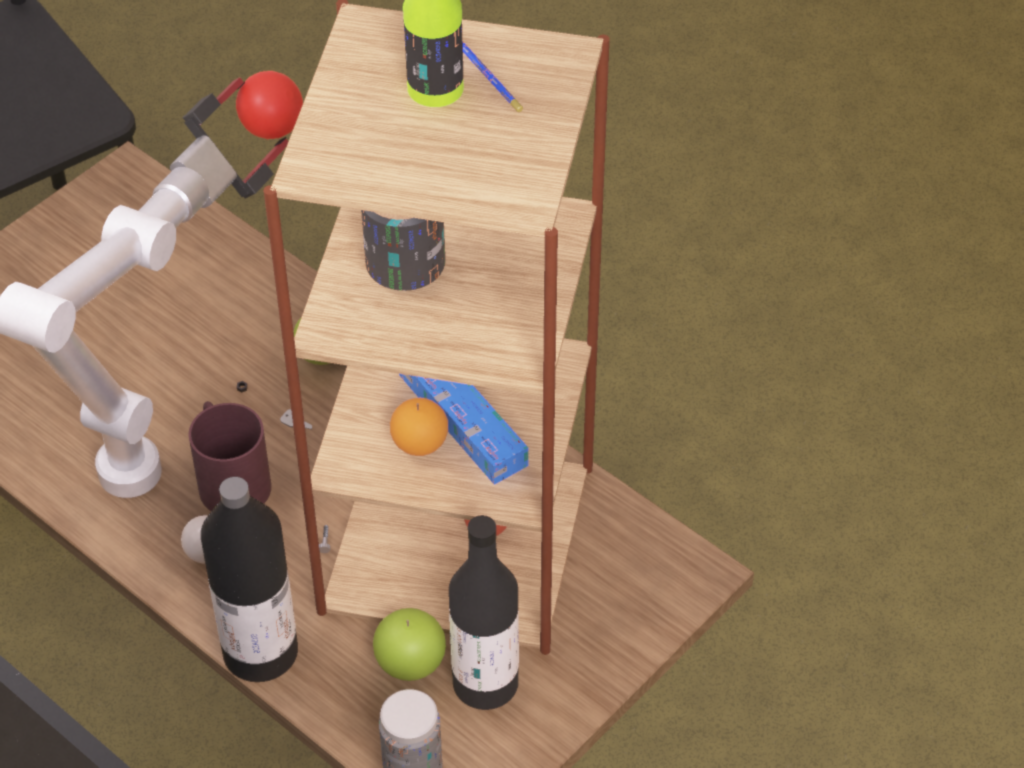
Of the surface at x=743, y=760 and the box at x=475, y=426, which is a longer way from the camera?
I'd go with the surface at x=743, y=760.
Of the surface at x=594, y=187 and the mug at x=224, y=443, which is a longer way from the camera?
I'd go with the mug at x=224, y=443.
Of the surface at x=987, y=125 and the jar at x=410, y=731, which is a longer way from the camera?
I'd go with the surface at x=987, y=125.
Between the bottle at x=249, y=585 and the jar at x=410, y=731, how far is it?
I'd say 0.24 meters.
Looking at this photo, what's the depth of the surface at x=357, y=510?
Looks like 2.73 meters.
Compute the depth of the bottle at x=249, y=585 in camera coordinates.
Depth: 2.43 meters.
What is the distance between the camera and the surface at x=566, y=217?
Its depth is about 2.40 meters.
